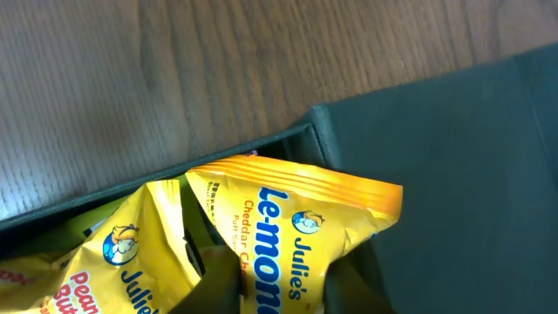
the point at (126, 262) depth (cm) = 9.9
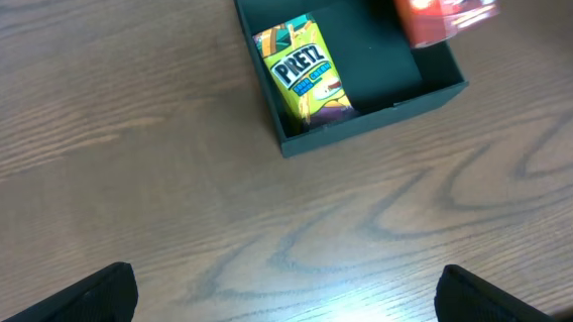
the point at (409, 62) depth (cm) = 42.1
